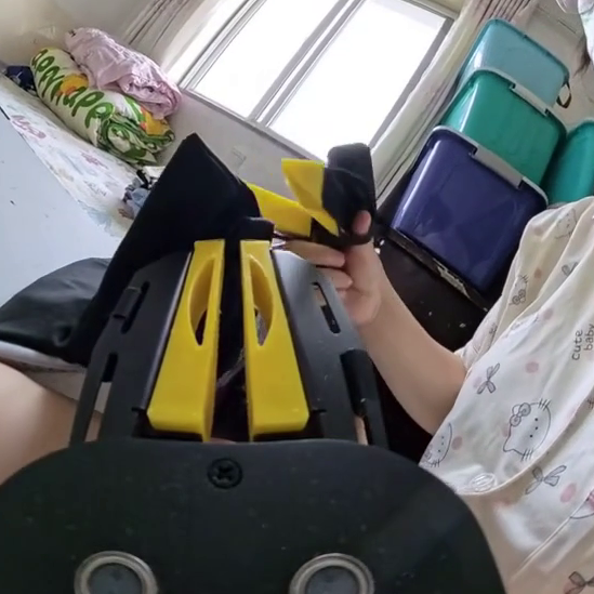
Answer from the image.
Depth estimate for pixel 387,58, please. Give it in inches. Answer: 83.1 in
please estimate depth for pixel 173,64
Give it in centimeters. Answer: 204.3 cm
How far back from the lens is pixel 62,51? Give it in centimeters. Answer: 141.8 cm
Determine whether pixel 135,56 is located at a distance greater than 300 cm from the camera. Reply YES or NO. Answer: NO
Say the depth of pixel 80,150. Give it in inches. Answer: 42.3 in
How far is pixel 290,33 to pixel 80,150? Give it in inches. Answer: 96.2 in
